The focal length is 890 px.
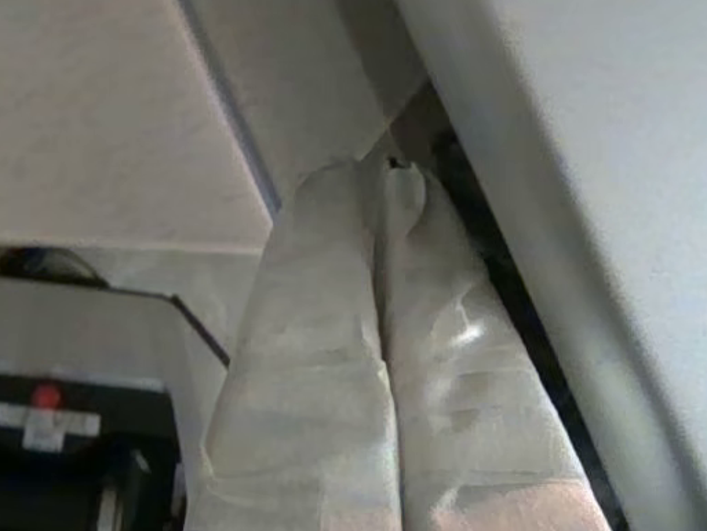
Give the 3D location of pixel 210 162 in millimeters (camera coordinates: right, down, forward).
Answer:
(-60, -43, 365)

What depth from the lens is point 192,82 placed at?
1.193 feet

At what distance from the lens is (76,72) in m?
0.356

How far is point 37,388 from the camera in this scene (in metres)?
0.942

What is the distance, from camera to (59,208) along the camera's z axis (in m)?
0.354

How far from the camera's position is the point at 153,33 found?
0.361m

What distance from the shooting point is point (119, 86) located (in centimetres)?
35.9

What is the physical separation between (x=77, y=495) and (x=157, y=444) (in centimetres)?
10.5

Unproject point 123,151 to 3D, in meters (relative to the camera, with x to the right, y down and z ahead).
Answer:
(-0.095, -0.047, 0.359)

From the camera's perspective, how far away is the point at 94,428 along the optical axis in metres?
0.953

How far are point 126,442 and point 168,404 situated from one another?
0.203 ft

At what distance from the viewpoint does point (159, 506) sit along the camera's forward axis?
0.973m

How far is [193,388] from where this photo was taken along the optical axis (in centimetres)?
96.7

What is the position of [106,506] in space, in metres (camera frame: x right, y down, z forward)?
(-0.272, 0.265, 0.965)
